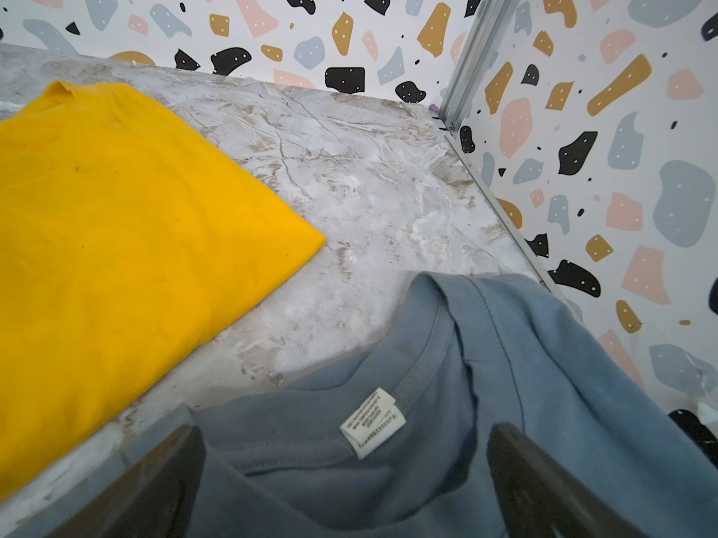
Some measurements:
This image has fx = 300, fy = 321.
1. does pixel (409,439) sit closer to the lens than the slate grey-blue tee seen at (528,363) does
Yes
2. Is pixel (116,487) set back farther from the camera than pixel (137,251)?
No
3. From this vantage point, how far off is pixel (47,324)? Answer in a sentence.
The distance between the lens and pixel (47,324) is 13.7 cm.
4. Which is farther out, pixel (21,262) or pixel (67,387)? Answer in a sentence.
Of pixel (21,262) and pixel (67,387), the one with the larger depth is pixel (21,262).
5. Work out how far pixel (298,286) is from the camera's viewpoint. Answer in a sentence.
In this image, the depth of pixel (298,286) is roughly 20.1 cm.
